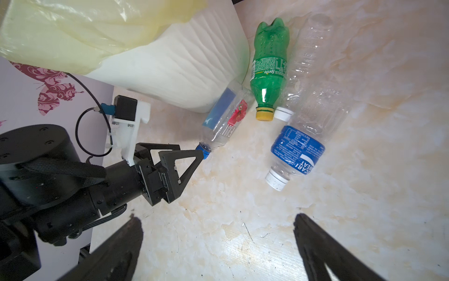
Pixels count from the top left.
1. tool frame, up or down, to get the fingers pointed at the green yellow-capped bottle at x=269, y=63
up
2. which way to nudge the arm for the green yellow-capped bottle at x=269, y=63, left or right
right
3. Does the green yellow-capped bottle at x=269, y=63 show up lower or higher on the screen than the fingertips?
higher
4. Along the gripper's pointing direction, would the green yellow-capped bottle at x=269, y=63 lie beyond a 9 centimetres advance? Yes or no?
yes
